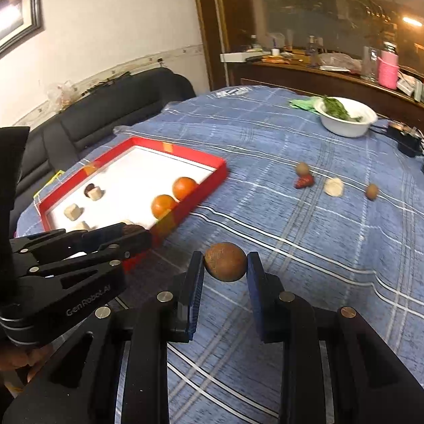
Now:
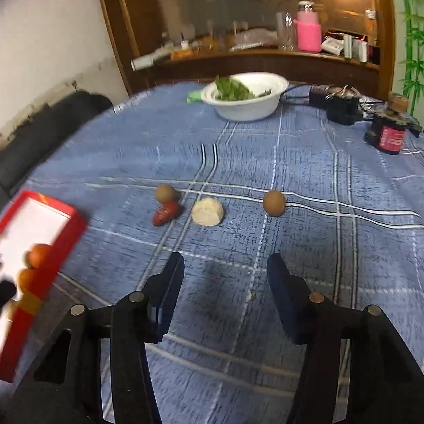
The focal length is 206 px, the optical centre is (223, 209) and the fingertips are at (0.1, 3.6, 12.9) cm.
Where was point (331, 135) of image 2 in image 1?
[401, 161]
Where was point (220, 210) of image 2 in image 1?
[342, 187]
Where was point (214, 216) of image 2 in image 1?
[339, 190]
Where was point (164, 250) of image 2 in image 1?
[305, 203]
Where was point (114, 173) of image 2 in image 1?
[241, 145]
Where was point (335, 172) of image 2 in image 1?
[403, 184]
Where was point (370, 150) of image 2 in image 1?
out of view
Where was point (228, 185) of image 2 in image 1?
[341, 175]
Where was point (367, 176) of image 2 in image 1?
[421, 191]
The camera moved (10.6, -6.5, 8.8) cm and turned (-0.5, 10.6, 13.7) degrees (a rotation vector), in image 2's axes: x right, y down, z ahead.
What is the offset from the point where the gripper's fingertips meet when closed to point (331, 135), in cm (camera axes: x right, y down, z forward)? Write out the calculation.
In image 1: (401, 161)
Lens distortion: too large to triangulate
Estimated depth ~ 24.4 cm
Right of the camera ~ 15.0 cm
Down from the camera ~ -10.2 cm
Offset = (right, down, depth) - fingertips = (15.0, -10.2, 24.4) - (0.1, 3.6, 12.9) = (14.9, -13.8, 11.5) cm
Between the fingers? no
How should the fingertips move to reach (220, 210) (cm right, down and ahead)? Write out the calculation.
In image 1: (342, 187)
Lens distortion: too large to triangulate
Estimated depth ~ 18.3 cm
Right of the camera = (x - centre x) * depth / focal length = (220 - 223) * 18.3 / 206 = -0.3 cm
Down from the camera = (y - centre y) * depth / focal length = (210 - 209) * 18.3 / 206 = 0.1 cm
Offset = (right, down, depth) - fingertips = (-0.3, 0.1, 18.3) - (0.1, 3.6, 12.9) = (-0.4, -3.5, 5.4) cm
Between the fingers? no
